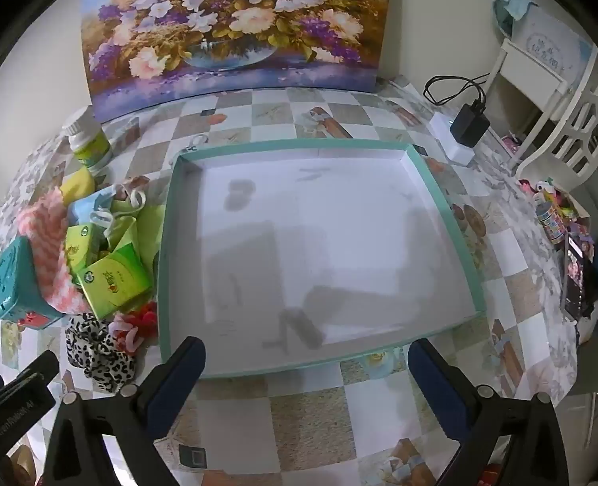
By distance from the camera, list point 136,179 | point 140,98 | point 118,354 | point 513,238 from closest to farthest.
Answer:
point 118,354 < point 136,179 < point 513,238 < point 140,98

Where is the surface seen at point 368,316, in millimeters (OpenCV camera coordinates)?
(62, 65, 204)

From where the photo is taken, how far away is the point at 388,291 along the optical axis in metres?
0.217

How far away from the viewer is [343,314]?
0.670ft

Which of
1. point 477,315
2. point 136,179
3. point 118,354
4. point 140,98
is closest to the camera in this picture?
point 118,354

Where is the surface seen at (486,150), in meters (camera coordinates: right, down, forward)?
(0.411, -0.220, 0.394)

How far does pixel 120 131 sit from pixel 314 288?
1.485 feet

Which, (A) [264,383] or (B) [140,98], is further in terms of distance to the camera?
(B) [140,98]

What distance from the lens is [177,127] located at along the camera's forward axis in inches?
12.91

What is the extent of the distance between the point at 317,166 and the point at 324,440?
0.941ft

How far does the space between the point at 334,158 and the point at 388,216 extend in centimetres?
10.3

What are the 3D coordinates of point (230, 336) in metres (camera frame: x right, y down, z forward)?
(-0.058, 0.078, 0.188)

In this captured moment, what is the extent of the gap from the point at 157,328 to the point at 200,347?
0.112 meters

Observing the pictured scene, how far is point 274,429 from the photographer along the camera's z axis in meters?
0.150

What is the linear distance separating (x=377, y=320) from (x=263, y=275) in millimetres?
111

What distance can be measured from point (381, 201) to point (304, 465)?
0.911 ft

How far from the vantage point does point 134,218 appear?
216mm

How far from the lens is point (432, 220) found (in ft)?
0.863

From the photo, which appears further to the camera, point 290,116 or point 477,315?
point 290,116

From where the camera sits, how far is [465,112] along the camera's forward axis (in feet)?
0.956

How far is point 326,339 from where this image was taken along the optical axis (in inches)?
7.58

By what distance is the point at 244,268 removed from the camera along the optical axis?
21.9 centimetres

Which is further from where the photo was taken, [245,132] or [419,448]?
[245,132]
